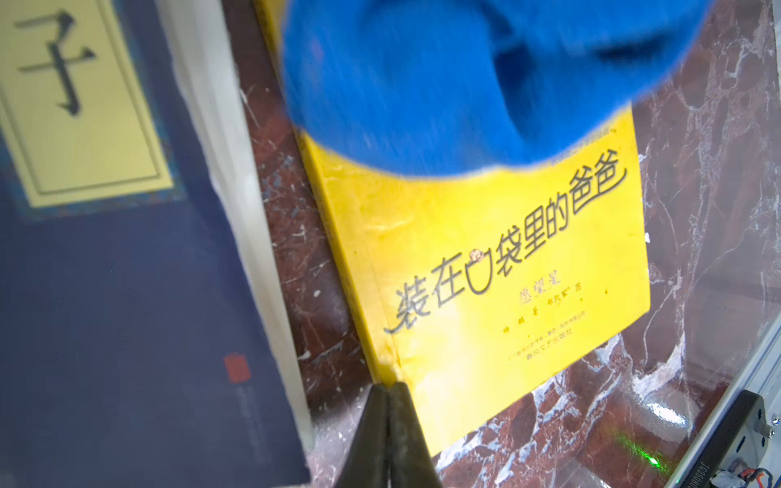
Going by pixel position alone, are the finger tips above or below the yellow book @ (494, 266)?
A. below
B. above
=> A
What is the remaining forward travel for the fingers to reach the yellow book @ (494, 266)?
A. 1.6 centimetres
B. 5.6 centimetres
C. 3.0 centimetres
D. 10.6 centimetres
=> C
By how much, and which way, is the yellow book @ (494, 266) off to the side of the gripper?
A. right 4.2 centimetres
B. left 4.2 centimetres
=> A
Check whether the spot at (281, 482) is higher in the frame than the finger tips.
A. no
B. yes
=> A
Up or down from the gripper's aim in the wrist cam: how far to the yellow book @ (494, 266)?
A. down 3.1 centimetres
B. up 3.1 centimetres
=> B
